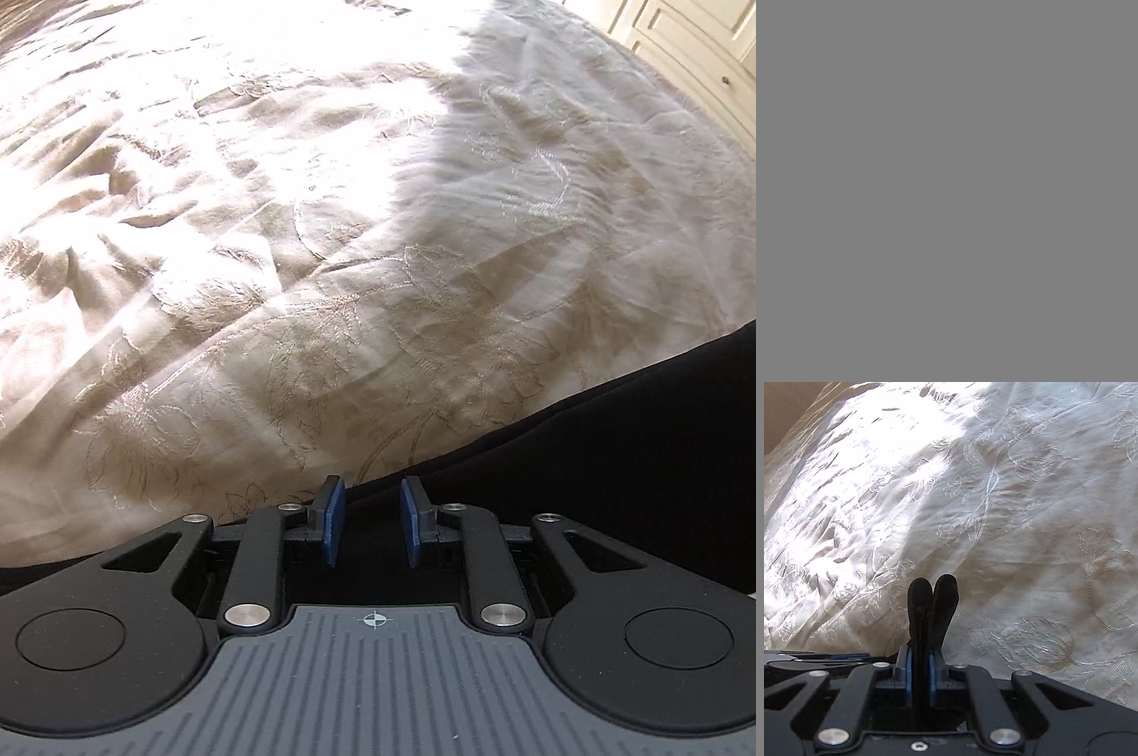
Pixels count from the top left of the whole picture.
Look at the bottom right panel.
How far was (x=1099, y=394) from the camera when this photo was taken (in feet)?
0.906

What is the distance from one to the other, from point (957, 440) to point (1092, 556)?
0.260 meters

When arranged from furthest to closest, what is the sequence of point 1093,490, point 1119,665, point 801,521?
point 801,521
point 1093,490
point 1119,665

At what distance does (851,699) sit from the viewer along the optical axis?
0.068m

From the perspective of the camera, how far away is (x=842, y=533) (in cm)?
45.3

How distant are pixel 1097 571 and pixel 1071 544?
33 mm

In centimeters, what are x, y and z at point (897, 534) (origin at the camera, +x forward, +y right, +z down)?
(35.8, -6.6, -4.3)

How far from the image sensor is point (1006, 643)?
0.223 meters

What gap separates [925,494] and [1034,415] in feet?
0.581

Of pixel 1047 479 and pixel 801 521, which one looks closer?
pixel 1047 479

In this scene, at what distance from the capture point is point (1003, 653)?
0.721 ft

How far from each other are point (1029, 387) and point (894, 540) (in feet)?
0.993

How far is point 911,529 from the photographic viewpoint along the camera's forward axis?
34.1 centimetres

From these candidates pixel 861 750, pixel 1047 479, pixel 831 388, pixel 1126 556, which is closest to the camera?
pixel 861 750

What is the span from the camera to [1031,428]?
31.7 centimetres

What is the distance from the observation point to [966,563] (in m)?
0.272

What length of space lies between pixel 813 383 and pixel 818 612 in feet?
6.656

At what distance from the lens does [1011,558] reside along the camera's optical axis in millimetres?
253

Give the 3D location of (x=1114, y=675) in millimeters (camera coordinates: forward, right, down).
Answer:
(165, 112, 70)

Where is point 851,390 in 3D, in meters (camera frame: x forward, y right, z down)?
(0.866, -0.339, -0.649)

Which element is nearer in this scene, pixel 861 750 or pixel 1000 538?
pixel 861 750

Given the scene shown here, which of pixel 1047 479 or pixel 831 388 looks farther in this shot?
pixel 831 388

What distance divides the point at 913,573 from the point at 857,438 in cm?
47.6
